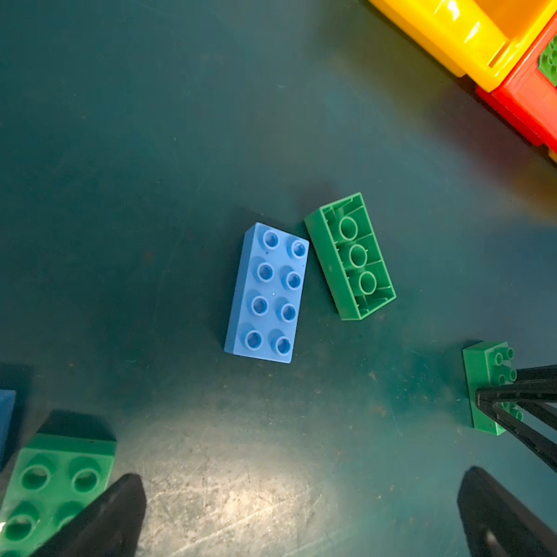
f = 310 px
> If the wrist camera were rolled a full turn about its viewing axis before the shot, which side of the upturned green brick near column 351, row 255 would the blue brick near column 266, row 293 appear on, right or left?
left
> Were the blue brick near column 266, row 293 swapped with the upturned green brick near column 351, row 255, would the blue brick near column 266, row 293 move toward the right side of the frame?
yes
